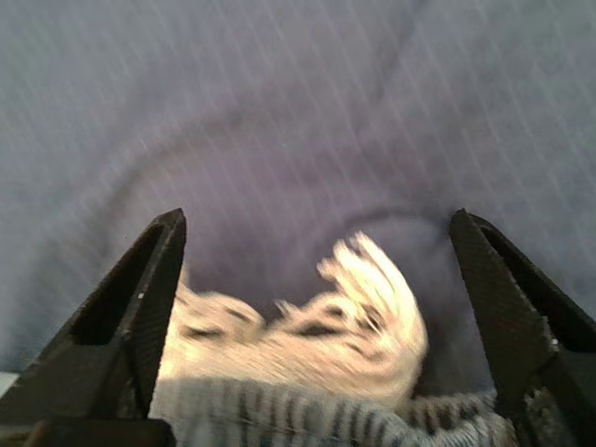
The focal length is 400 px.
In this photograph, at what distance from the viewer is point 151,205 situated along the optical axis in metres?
0.17

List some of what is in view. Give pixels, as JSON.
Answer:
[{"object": "cream yarn", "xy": [361, 334]}, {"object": "ribbed waistband", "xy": [292, 416]}]

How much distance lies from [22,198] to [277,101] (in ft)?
0.48

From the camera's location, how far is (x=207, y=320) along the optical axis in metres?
0.14

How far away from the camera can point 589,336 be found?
0.07 meters

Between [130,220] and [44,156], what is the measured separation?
0.06 m

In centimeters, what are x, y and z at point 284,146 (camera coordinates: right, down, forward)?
(-0.5, -2.8, 14.7)

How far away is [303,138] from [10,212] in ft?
0.53

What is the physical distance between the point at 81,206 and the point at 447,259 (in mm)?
160

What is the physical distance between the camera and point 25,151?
0.640ft

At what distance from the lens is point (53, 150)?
0.19m

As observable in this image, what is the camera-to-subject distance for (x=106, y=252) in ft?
0.59

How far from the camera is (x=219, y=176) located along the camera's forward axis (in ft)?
0.51

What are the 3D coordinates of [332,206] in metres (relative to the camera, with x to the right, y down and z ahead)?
(0.012, -0.006, 0.145)

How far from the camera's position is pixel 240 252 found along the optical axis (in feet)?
0.52
